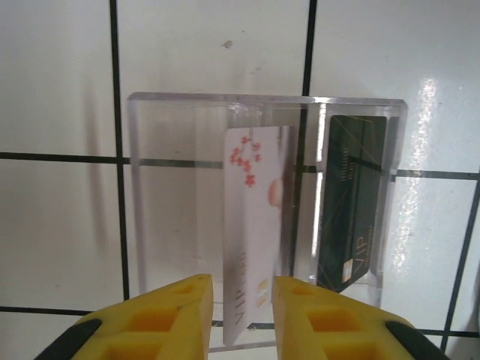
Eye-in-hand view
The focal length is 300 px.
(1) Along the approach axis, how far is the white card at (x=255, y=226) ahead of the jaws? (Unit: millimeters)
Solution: 33 millimeters in the pointing direction.
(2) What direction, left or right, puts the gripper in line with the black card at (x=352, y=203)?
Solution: Right!
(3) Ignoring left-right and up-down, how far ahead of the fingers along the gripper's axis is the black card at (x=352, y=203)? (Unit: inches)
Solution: About 2 inches, forward only.
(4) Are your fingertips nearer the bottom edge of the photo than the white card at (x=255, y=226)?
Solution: Yes.
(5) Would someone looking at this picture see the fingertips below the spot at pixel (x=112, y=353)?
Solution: No.
